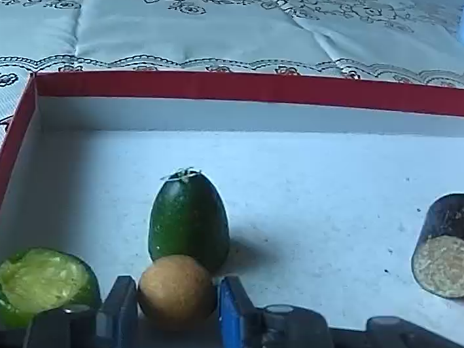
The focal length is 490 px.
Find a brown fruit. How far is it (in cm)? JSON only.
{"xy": [177, 292], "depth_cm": 14.6}
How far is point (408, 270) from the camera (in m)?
0.197
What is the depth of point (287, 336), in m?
0.091
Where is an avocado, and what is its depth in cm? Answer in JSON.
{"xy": [188, 218], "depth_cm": 17.5}
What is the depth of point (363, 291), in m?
0.187
